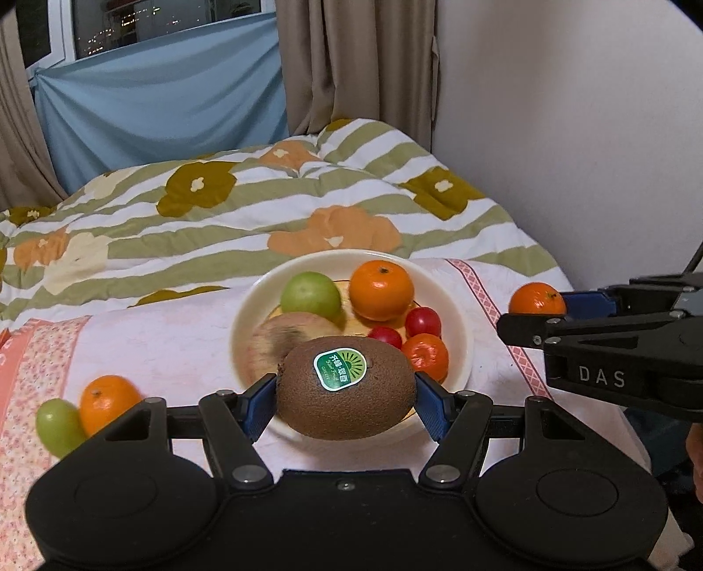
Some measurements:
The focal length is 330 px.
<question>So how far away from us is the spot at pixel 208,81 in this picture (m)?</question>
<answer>I'd say 1.037 meters.</answer>
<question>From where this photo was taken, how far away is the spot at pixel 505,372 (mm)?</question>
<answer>I'd say 262 millimeters.</answer>
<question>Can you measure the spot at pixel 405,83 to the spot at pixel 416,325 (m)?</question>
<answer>approx 1.294 meters</answer>
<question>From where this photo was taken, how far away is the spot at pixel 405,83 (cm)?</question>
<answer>About 113.0 centimeters.</answer>
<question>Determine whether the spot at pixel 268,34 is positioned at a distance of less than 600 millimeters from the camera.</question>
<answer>no</answer>
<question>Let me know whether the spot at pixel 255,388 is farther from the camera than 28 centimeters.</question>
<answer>no</answer>
